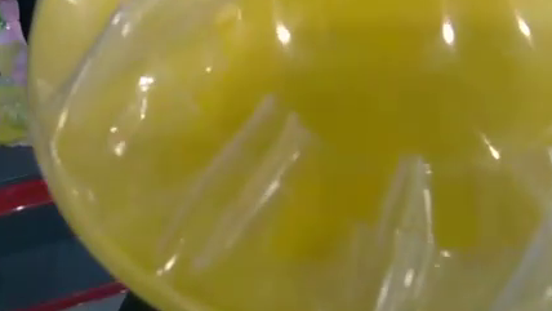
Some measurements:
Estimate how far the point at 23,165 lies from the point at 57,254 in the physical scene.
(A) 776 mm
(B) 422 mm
(B) 422 mm
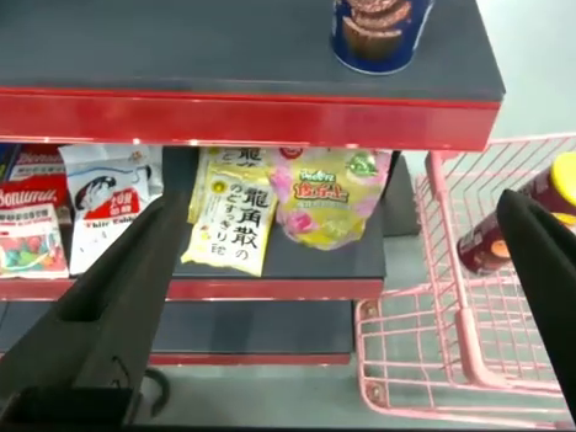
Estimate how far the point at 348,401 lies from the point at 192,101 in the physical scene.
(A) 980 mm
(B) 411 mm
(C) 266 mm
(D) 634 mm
(A) 980 mm
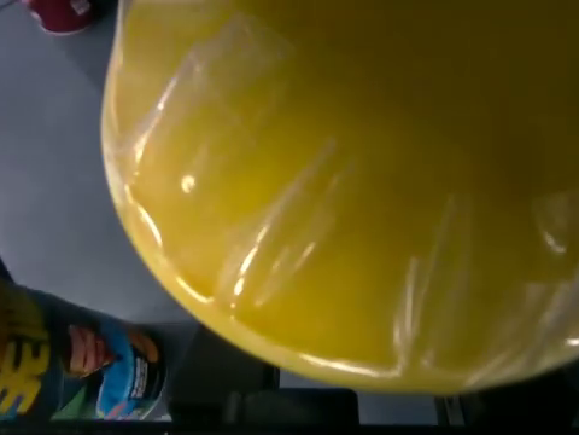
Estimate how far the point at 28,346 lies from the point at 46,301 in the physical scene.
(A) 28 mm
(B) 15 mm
(A) 28 mm
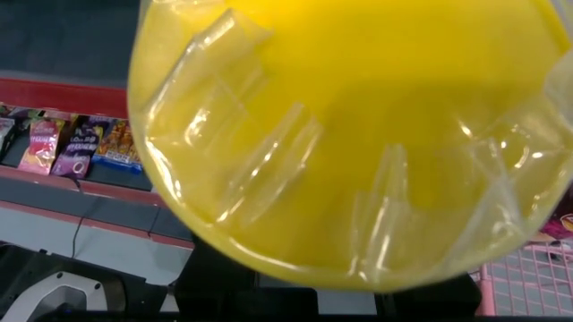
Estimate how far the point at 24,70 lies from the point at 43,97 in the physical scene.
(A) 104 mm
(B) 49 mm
(B) 49 mm
